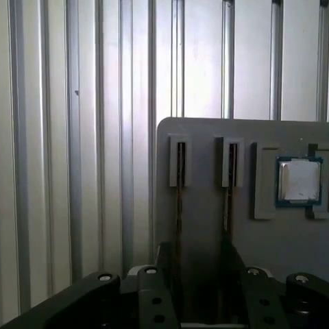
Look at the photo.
### Under 0.09 metres from the camera, the tray located at (204, 137)? Yes or no?
no

### Under 0.14 metres from the camera, the surface at (210, 71)? Yes or no?
no

### Under 0.1 metres from the camera, the ram located at (180, 186)? Yes or no?
no

